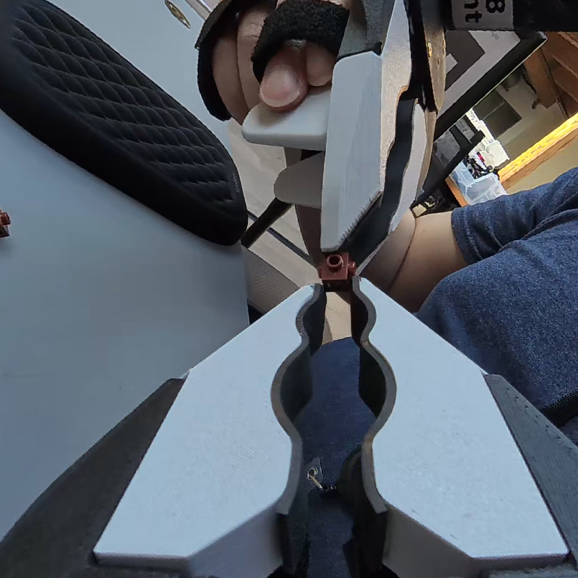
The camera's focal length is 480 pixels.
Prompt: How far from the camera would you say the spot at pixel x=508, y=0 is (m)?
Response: 0.214 metres

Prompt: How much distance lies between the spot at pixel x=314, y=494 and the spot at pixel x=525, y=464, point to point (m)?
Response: 0.163 metres

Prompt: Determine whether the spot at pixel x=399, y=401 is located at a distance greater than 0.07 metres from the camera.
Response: yep

